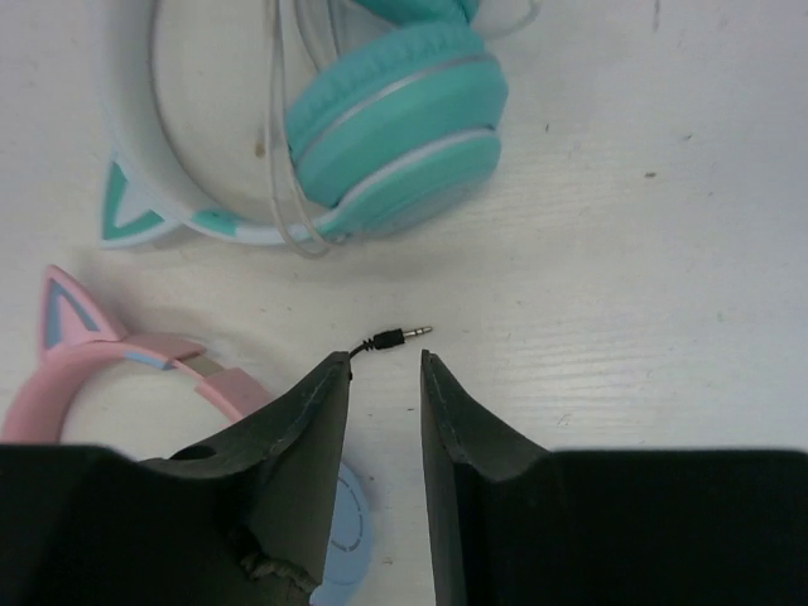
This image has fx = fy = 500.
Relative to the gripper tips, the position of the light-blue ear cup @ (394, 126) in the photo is higher.
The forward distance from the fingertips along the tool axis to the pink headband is 0.055 m.
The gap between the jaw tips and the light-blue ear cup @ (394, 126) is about 0.078 m.
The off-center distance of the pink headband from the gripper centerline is 0.149 m to the left.
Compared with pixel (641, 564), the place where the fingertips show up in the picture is higher.
